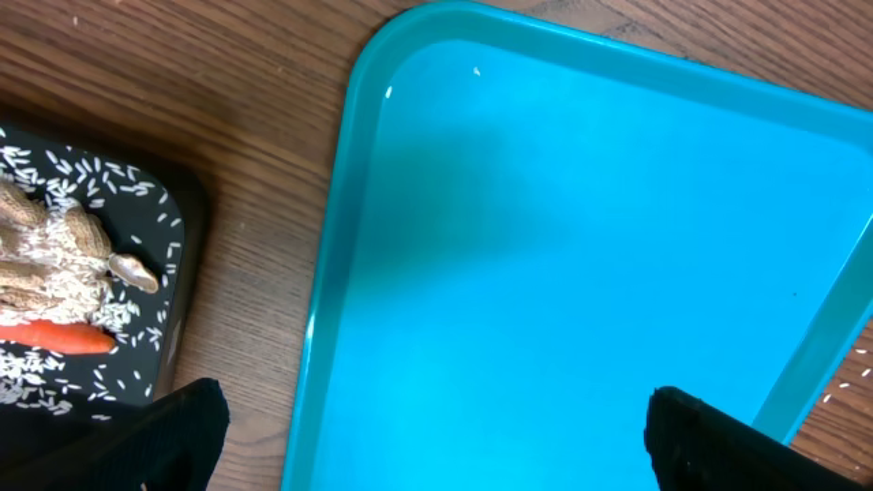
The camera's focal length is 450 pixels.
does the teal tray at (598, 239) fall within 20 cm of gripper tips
Yep
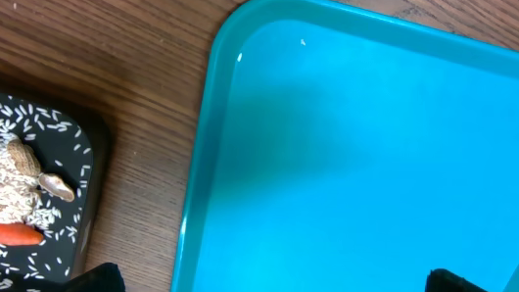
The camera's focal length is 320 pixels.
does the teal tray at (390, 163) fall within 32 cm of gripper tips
Yep
